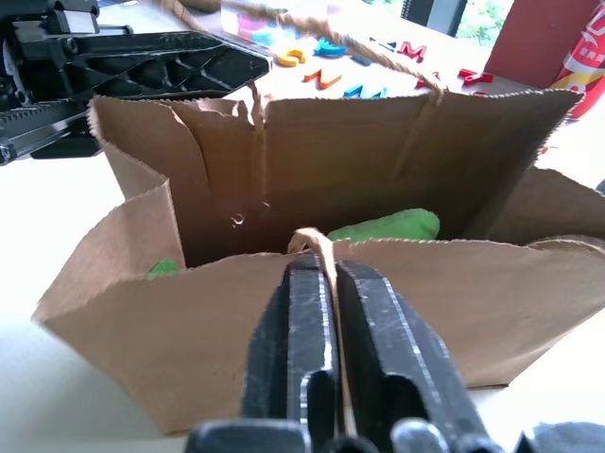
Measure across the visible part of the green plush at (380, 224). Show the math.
Physical span: about 5.5 cm
Edges: (346, 225), (439, 223)
Apparent span = sqrt((439 - 346)^2 + (225 - 223)^2) = 93 px
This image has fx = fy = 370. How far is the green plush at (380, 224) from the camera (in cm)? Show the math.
Distance = focal length * physical span / apparent span = 370 * 5.5 / 93 = 21.9 cm
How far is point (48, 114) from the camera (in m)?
0.144
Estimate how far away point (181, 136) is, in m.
0.157
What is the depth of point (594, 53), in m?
0.470
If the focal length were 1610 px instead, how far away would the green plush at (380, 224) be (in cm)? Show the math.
Distance = focal length * physical span / apparent span = 1610 * 5.5 / 93 = 95.2 cm
